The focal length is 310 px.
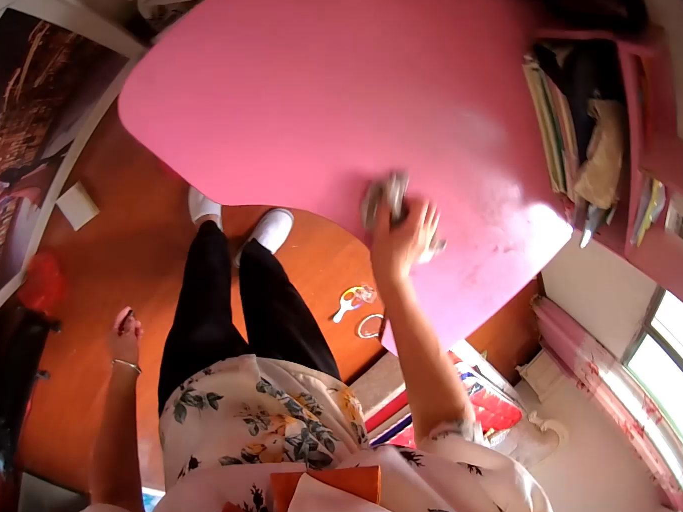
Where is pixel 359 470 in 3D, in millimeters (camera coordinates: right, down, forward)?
(17, 153, 181)

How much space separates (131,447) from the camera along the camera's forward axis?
301 millimetres

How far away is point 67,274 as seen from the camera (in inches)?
31.42

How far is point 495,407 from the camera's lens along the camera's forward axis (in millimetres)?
1705

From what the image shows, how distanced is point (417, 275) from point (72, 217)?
3.320 ft

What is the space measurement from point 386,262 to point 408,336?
103 millimetres

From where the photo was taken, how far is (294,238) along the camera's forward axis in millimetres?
1135

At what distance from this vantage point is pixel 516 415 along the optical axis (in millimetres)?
2150

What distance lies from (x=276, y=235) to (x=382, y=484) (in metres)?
0.95

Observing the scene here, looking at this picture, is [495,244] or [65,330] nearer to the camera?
[495,244]

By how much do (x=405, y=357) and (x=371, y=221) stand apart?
7.44 inches

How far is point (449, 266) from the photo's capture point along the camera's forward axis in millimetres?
533

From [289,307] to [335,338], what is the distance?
0.81 meters

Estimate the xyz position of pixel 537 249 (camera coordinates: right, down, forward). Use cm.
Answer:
(45.5, -2.3, 60.5)

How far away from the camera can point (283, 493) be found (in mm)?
174

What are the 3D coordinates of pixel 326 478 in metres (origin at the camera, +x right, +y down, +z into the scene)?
(-0.007, 0.161, 0.181)

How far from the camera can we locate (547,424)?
2.15 metres

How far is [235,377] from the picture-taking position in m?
0.38

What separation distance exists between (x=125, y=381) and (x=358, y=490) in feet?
1.27
